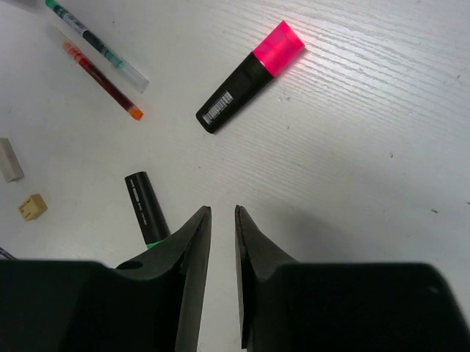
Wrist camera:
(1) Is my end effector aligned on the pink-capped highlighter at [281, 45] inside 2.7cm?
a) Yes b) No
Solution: b)
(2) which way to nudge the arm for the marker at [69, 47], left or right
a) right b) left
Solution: b)
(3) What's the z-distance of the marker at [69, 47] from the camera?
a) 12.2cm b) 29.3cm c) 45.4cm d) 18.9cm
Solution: b)
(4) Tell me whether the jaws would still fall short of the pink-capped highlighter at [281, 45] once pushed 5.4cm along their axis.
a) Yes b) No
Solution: a)
